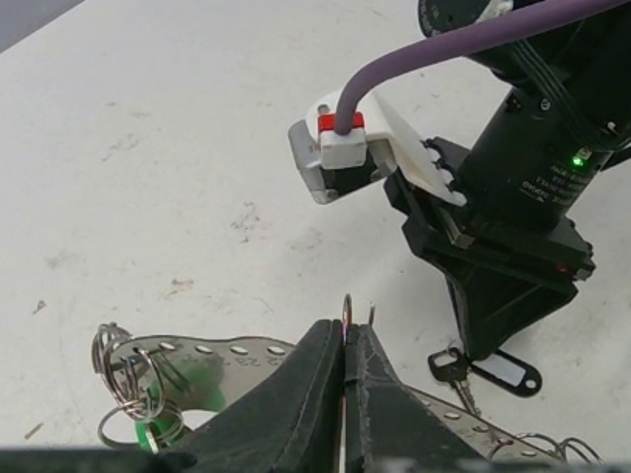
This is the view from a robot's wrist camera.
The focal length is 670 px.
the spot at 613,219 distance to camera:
44.8 centimetres
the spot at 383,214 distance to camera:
47.9 centimetres
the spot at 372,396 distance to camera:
9.7 centimetres
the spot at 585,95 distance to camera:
27.0 centimetres
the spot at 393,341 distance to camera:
41.3 centimetres
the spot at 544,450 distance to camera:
35.6 centimetres
